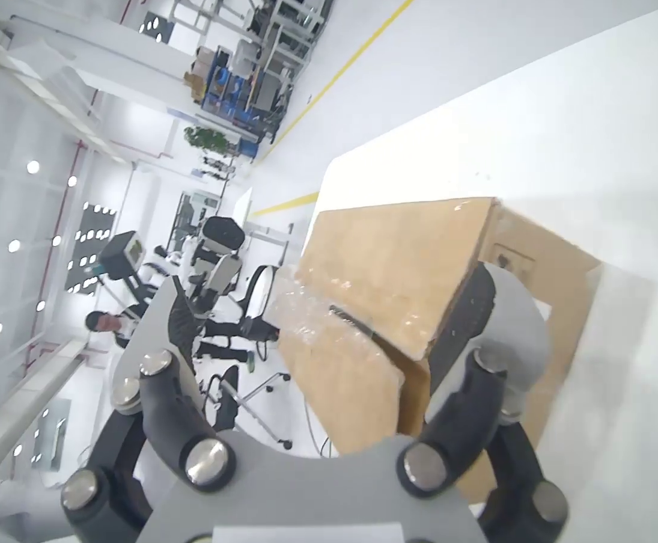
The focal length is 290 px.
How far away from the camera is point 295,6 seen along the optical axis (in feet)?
12.426

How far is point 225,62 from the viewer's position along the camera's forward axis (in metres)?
4.570

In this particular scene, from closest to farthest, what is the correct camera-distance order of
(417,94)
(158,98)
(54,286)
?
(417,94), (158,98), (54,286)

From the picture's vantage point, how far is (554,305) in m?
0.221

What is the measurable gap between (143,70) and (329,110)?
12.253 ft

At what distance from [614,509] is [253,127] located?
5.955 metres

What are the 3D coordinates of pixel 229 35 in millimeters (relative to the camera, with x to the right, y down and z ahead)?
(-1758, -4127, 4763)

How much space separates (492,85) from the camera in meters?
0.393

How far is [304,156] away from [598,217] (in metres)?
3.276

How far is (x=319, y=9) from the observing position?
383.3cm

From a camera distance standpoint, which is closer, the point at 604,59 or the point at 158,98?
the point at 604,59

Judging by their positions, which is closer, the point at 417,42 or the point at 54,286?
the point at 417,42

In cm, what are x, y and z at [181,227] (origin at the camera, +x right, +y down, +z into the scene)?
(-308.0, -91.9, 589.3)

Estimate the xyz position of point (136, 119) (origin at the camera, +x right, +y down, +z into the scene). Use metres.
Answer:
(-4.067, -3.178, 5.755)

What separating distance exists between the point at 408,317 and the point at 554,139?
0.900ft

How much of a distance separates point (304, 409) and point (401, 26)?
2799 millimetres

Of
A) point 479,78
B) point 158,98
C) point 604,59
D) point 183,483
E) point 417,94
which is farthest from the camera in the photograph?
point 158,98

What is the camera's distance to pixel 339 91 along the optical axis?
2.761m

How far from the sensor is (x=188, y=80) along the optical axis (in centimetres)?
456.6

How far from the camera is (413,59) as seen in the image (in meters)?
1.749

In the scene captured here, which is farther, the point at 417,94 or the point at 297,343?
the point at 417,94

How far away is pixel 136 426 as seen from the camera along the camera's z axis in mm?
74

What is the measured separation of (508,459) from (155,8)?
25.385 ft
